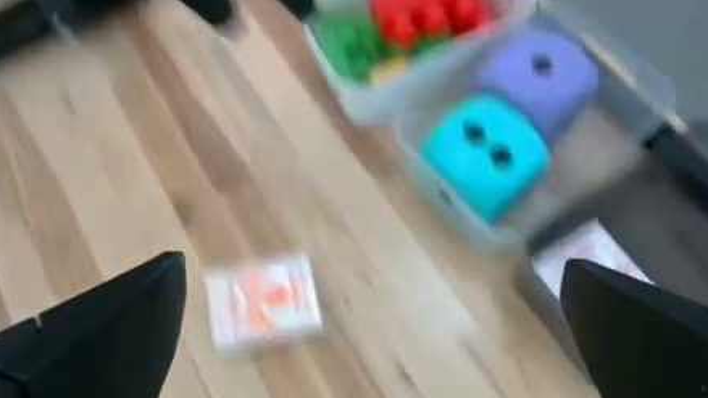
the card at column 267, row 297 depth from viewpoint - 0.44 m
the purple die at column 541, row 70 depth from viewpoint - 0.43 m
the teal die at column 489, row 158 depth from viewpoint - 0.40 m
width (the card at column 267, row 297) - 0.09 m
